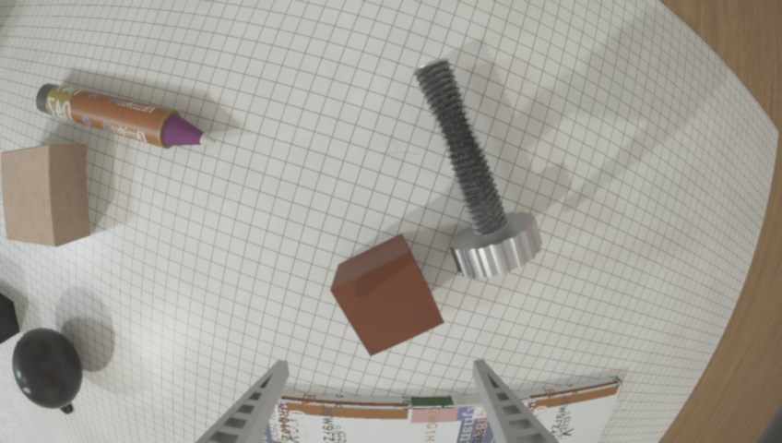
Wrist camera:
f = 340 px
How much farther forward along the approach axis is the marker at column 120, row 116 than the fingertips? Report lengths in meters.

I'd say 0.035 m.

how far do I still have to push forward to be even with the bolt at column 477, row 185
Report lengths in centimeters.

The bolt at column 477, row 185: 3.6 cm.

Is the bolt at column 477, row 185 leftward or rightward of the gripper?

I'd say right.

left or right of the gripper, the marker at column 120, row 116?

Left, that's it.

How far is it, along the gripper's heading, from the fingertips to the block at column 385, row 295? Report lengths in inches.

Still 1.1 in.

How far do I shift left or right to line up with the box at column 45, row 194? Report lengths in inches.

Best guess: 6.9 in to the left.

